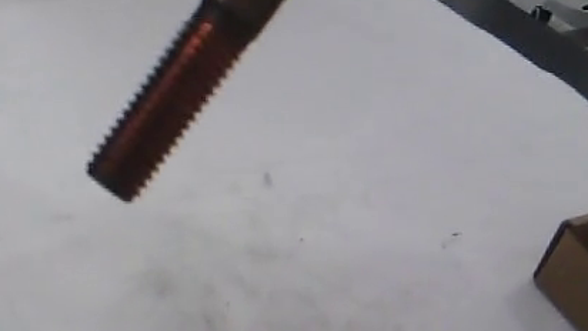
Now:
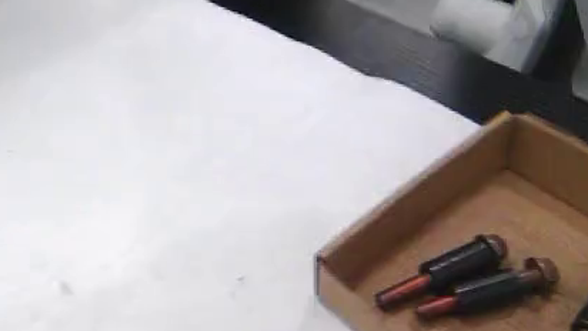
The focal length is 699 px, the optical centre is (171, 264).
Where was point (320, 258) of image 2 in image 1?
[569, 226]
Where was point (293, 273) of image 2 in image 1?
[511, 250]
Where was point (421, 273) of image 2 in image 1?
out of view
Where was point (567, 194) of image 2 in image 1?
out of view
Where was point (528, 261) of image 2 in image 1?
out of view
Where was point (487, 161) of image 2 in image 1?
out of view
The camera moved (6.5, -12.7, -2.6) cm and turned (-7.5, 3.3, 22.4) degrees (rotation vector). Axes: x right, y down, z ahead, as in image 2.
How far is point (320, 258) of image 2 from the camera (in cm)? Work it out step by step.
In image 1: (569, 226)
Lens distortion: small
Without the rotation = (569, 226) rotated by (7.5, -3.3, -22.4) degrees = (467, -5)
Disparity in y = -5 - 258 = -263 px
Pixels from centre = -5 - 264 = -269 px
Depth = (focal length * move down - pixels from centre * move ahead) / disparity = (699 * (-12.7) - (-269) * (-2.6)) / (-263) = (-8877.3 - 699.4) / (-263) = -9576.7 / (-263) = 36.4 cm
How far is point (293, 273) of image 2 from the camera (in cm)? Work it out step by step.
In image 1: (511, 250)
Lens distortion: small
Without the rotation = (511, 250) rotated by (7.5, -3.3, -22.4) degrees = (422, 40)
Disparity in y = 40 - 273 = -233 px
Pixels from centre = 40 - 264 = -224 px
Depth = (focal length * move down - pixels from centre * move ahead) / disparity = (699 * (-12.7) - (-224) * (-2.6)) / (-233) = (-8877.3 - 582.4) / (-233) = -9459.7 / (-233) = 40.6 cm
